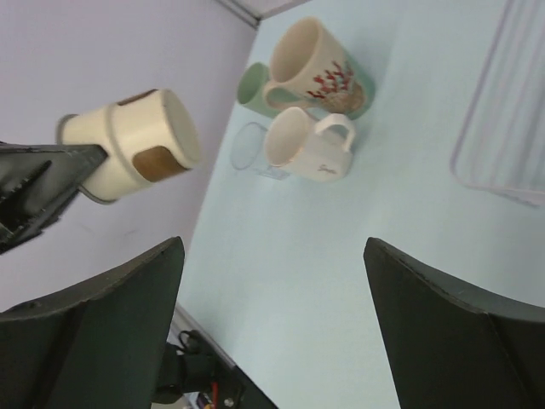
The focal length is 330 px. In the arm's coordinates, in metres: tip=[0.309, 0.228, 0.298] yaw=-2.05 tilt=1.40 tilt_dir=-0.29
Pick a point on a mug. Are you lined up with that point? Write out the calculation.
Mug: at (292, 144)
Where the gripper would land if lowered straight down: (486, 304)
Gap right in the picture ~ -0.171 m
Gap up in the picture ~ 0.234 m
Picture right, in the arm's axes = (cos(yaw), sin(yaw)) = (cos(-2.05), sin(-2.05)) = (-0.461, -0.887)
Picture up, in the arm's axes = (-sin(yaw), cos(yaw)) = (0.887, -0.461)
Move = gap right * picture right + gap up * picture up = -0.171 * (-0.461, -0.887) + 0.234 * (0.887, -0.461) = (0.286, 0.044) m
Target = tip + move = (0.309, 0.228) + (0.286, 0.044) = (0.595, 0.272) m
Distance to move = sqrt(0.286**2 + 0.044**2) = 0.289 m
Lined up (within 0.02 m)? 0.289 >= 0.02, so no
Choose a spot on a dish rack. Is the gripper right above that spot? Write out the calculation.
Dish rack: at (498, 155)
Where the gripper would land if lowered straight down: (486, 304)
Gap right in the picture ~ 0.048 m
Gap up in the picture ~ 0.143 m
Picture right, in the arm's axes = (cos(yaw), sin(yaw)) = (cos(-2.05), sin(-2.05)) = (-0.461, -0.887)
Picture up, in the arm's axes = (-sin(yaw), cos(yaw)) = (0.887, -0.461)
Move = gap right * picture right + gap up * picture up = 0.048 * (-0.461, -0.887) + 0.143 * (0.887, -0.461) = (0.105, -0.108) m
Target = tip + move = (0.309, 0.228) + (0.105, -0.108) = (0.414, 0.120) m
Distance to move = sqrt(0.105**2 + (-0.108)**2) = 0.151 m
Lined up (within 0.02 m)? 0.151 >= 0.02, so no
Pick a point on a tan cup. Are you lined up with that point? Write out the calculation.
Tan cup: at (146, 132)
Where the gripper would land if lowered straight down: (486, 304)
Gap right in the picture ~ -0.104 m
Gap up in the picture ~ 0.105 m
Picture right, in the arm's axes = (cos(yaw), sin(yaw)) = (cos(-2.05), sin(-2.05)) = (-0.461, -0.887)
Picture up, in the arm's axes = (-sin(yaw), cos(yaw)) = (0.887, -0.461)
Move = gap right * picture right + gap up * picture up = -0.104 * (-0.461, -0.887) + 0.105 * (0.887, -0.461) = (0.141, 0.044) m
Target = tip + move = (0.309, 0.228) + (0.141, 0.044) = (0.450, 0.272) m
Distance to move = sqrt(0.141**2 + 0.044**2) = 0.148 m
Lined up (within 0.02 m)? 0.148 >= 0.02, so no
